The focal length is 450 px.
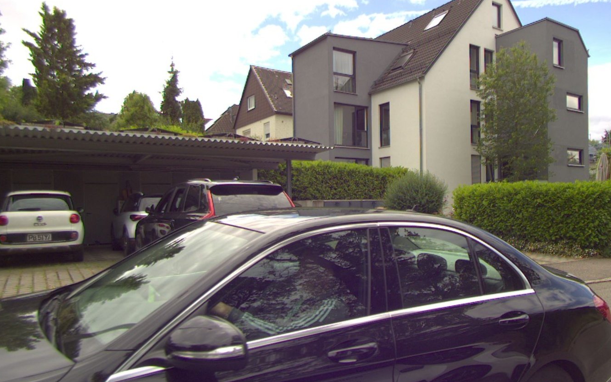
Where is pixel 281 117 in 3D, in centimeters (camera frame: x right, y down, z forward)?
(-191, -583, 3758)

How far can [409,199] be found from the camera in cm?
1705

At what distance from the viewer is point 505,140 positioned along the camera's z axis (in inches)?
822

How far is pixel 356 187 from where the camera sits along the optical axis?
20991 mm

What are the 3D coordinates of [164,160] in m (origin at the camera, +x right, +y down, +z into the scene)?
(-4.81, -0.98, 15.80)

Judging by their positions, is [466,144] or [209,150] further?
[466,144]

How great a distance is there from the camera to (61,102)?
2896 centimetres

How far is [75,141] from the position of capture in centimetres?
1196

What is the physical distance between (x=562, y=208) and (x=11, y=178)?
53.3 ft

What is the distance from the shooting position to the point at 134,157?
15.1m

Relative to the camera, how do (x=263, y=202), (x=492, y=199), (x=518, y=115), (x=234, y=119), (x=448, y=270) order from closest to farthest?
(x=448, y=270) < (x=263, y=202) < (x=492, y=199) < (x=518, y=115) < (x=234, y=119)

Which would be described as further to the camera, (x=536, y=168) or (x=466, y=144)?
(x=466, y=144)

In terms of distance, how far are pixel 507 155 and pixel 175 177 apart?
14624 millimetres

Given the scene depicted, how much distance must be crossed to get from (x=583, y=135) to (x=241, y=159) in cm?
1953

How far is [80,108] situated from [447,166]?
884 inches

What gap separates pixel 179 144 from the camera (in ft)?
43.7

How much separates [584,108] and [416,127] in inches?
409

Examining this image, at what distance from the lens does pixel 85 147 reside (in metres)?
12.0

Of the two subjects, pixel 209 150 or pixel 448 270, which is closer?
pixel 448 270

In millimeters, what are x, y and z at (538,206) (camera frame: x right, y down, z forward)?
(6398, 408, 11982)

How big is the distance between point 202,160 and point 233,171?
2100 mm

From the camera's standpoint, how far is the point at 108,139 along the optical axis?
12289 mm

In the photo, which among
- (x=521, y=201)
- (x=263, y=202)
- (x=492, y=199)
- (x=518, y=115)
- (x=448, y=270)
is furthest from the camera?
(x=518, y=115)
